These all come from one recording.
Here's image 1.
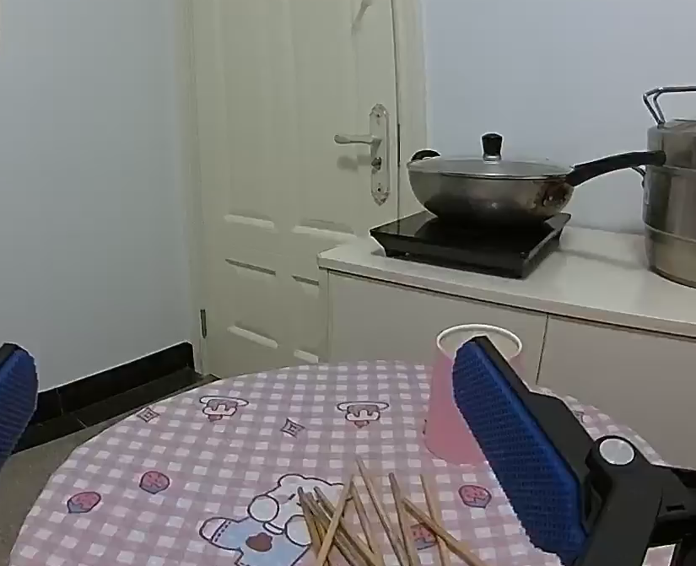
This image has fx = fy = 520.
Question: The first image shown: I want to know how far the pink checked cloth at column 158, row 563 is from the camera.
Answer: Its depth is about 12.7 inches.

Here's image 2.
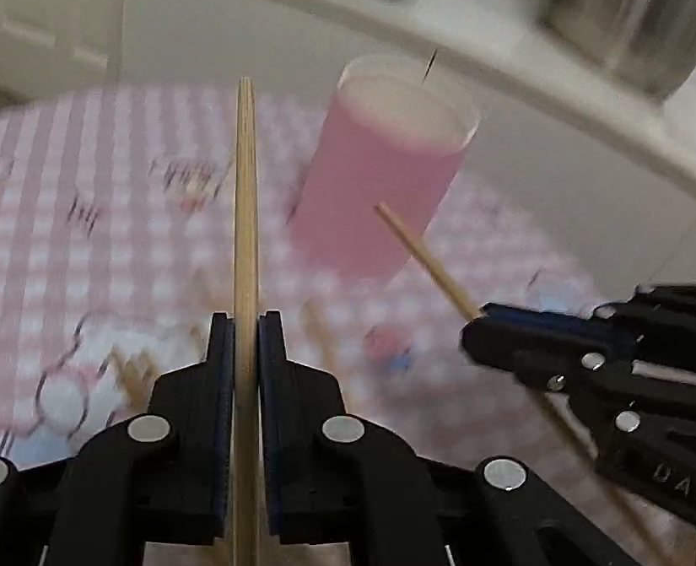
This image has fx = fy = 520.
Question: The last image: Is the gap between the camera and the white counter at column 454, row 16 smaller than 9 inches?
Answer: No

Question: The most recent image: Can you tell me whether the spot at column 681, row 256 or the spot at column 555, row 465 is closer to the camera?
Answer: Looks like the spot at column 555, row 465.

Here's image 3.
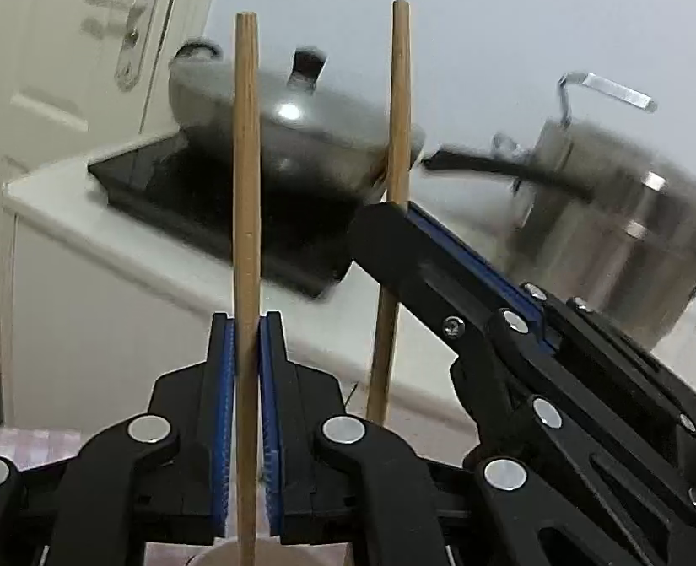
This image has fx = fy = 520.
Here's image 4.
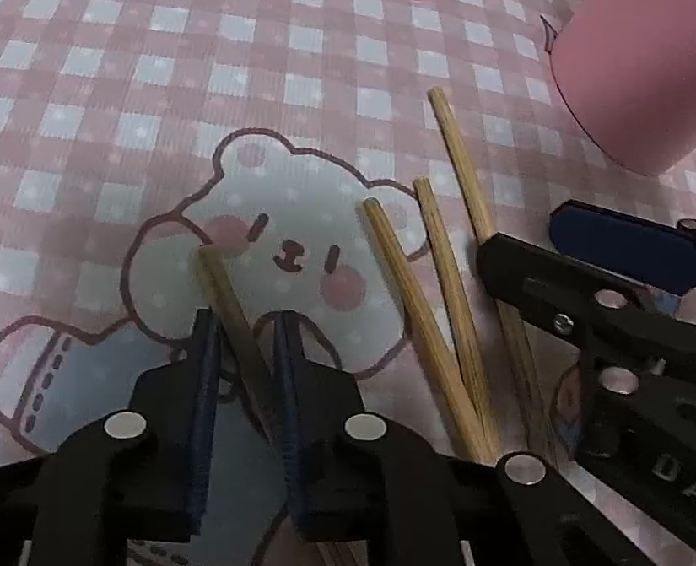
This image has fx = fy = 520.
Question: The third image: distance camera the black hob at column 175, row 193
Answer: Maybe 19.2 inches.

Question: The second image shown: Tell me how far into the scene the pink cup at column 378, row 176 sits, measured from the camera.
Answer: Maybe 10.1 inches.

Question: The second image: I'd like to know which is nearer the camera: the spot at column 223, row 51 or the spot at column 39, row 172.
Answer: The nearer one is the spot at column 39, row 172.

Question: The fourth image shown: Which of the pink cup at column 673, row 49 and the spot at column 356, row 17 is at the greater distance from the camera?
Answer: The spot at column 356, row 17 is the farther one.

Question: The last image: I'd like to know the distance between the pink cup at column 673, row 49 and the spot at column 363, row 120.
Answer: Straight line: 4.5 inches.

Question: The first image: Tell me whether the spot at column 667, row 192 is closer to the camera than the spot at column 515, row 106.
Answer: Yes

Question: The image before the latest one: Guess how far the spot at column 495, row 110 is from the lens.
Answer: 30.4 inches.

